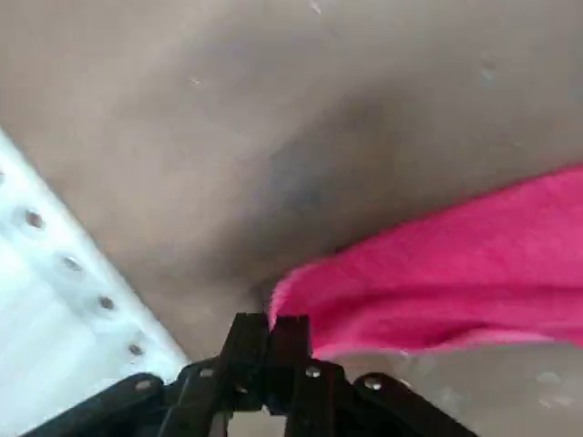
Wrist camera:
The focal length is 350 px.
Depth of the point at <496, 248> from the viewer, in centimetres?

16.1

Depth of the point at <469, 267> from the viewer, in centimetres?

16.4

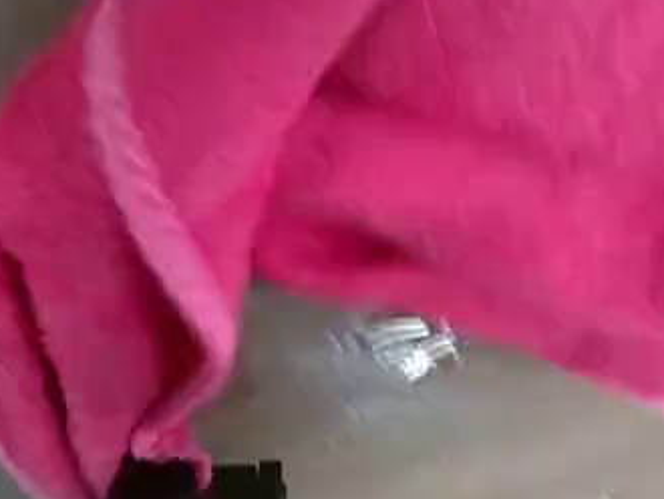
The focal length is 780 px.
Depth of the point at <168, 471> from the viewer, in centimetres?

13.3

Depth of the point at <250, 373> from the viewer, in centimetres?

17.1

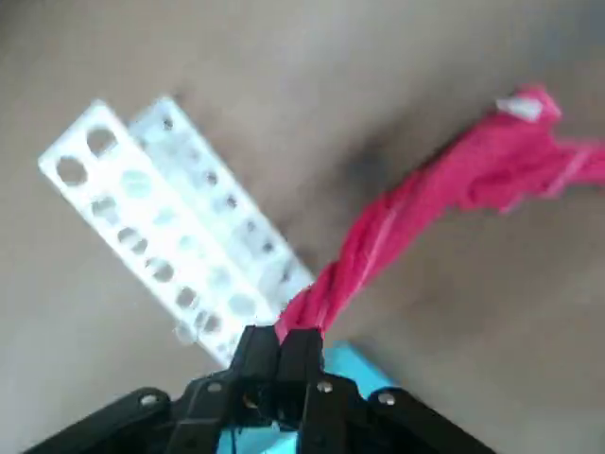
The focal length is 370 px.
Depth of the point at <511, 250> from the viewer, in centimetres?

33.2

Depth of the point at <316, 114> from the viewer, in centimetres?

30.5

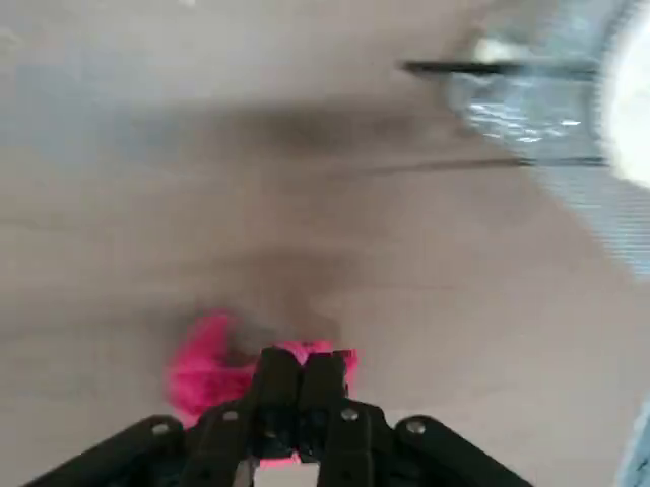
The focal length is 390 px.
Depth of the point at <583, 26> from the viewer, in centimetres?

25.4

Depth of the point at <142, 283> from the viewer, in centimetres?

26.6

